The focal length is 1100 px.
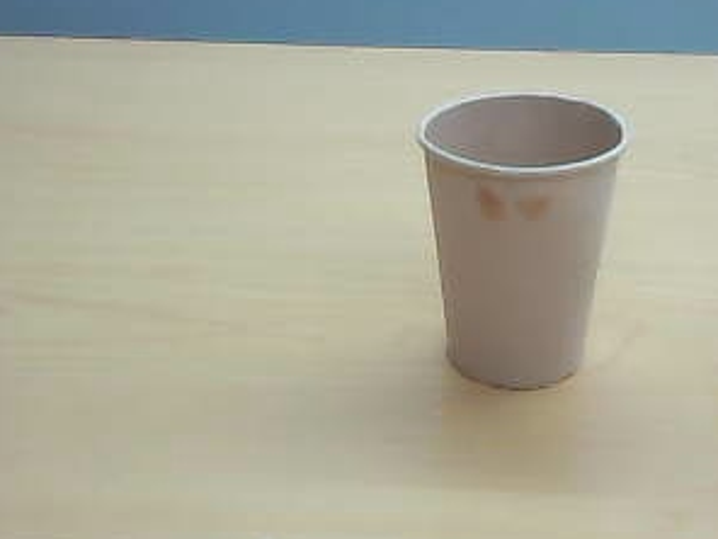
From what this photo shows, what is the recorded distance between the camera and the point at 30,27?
82.8 cm

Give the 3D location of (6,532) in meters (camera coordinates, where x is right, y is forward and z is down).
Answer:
(-0.108, 0.353, 0.081)

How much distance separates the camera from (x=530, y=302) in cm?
38.5

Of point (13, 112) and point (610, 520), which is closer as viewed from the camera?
point (610, 520)

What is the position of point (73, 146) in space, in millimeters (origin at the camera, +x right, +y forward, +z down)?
(-158, 632, -68)

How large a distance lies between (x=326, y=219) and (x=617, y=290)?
0.15 metres

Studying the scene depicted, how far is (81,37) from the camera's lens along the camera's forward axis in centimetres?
82.5

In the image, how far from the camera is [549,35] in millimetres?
775

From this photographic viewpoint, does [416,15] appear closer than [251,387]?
No

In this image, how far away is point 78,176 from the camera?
0.60 m

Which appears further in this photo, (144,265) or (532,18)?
(532,18)

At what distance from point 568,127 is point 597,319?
3.40 inches

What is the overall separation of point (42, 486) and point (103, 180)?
0.814ft

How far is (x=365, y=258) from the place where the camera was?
1.652 ft

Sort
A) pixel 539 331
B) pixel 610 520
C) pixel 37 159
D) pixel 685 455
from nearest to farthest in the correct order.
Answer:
pixel 610 520 → pixel 685 455 → pixel 539 331 → pixel 37 159

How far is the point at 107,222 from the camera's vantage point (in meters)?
0.55

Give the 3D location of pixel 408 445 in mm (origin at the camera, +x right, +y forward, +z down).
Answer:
(17, 381, 61)

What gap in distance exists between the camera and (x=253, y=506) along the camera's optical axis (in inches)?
14.08

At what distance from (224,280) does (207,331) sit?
42 millimetres

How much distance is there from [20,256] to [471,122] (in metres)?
0.23

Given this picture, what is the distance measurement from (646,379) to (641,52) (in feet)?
1.38

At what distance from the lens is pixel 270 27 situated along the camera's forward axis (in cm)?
80.3

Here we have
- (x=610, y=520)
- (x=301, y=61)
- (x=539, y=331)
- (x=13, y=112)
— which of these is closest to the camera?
(x=610, y=520)
